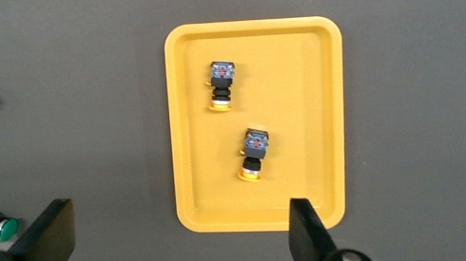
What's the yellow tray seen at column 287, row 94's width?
around 26.6 centimetres
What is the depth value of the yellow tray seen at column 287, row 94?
around 58.5 centimetres
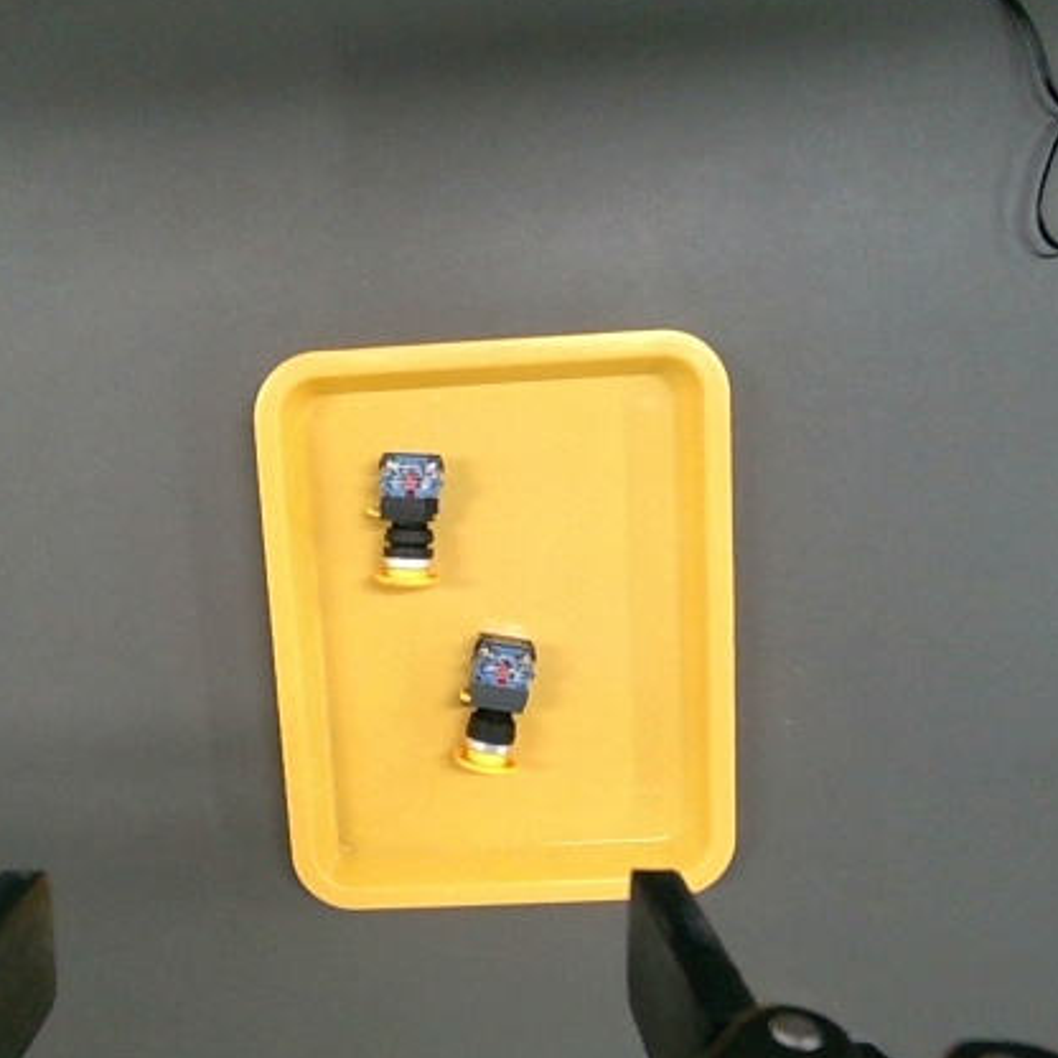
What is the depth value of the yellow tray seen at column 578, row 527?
around 58.4 centimetres
